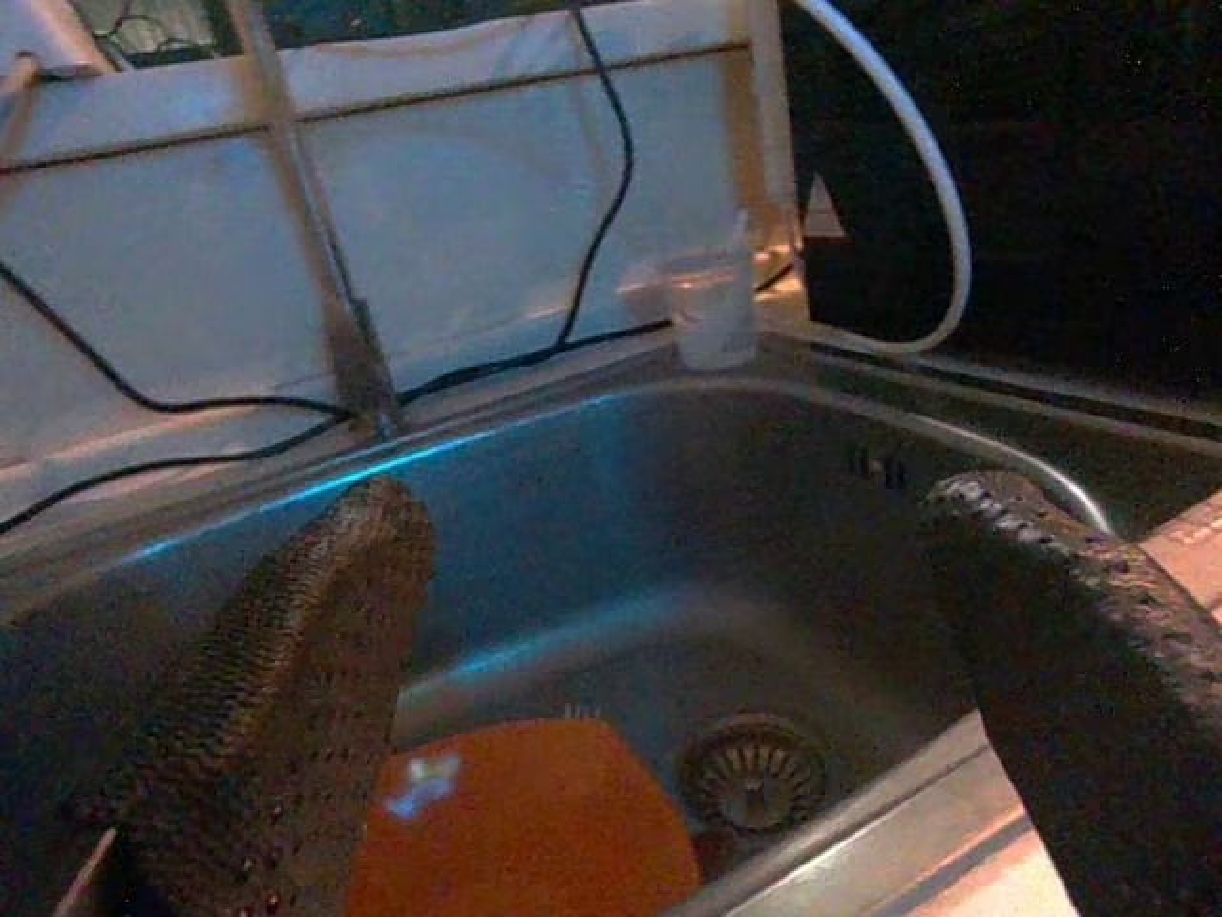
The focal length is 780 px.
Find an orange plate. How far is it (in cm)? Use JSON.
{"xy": [554, 822], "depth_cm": 37.1}
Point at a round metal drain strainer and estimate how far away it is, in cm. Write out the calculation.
Position in the image: (753, 778)
Edges: (680, 773), (823, 773)
Span in pixels = 823 - 680 = 143 px
Physical span: about 8.4 cm
Distance = focal length * physical span / span in pixels = 780 * 8.4 / 143 = 45.8 cm
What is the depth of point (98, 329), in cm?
47.2
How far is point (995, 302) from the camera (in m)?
0.418
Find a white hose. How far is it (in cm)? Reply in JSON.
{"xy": [884, 81], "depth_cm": 30.8}
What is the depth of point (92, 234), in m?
0.455
